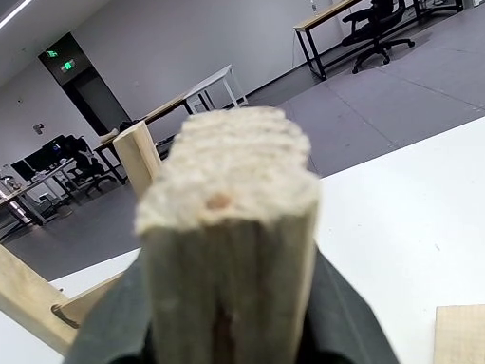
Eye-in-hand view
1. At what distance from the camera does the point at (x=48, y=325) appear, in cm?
22.7 centimeters
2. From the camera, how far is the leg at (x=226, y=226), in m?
0.051 meters
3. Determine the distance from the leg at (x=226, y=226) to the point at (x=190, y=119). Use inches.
1.7 inches
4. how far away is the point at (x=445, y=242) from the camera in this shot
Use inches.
10.7 inches
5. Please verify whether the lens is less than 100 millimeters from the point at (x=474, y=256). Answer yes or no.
no
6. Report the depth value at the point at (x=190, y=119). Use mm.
83 millimeters
